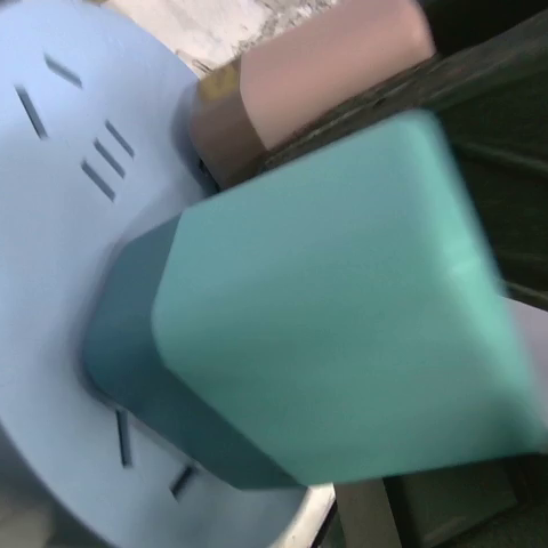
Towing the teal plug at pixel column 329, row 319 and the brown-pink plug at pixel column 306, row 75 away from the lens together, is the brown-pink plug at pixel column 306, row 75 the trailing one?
No.
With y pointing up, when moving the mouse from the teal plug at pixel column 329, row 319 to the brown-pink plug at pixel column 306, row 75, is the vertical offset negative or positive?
Positive.
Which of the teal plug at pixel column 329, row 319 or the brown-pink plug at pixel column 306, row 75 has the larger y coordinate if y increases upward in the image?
The brown-pink plug.
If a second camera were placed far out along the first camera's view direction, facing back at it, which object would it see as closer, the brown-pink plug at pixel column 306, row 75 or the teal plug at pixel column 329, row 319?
The brown-pink plug.
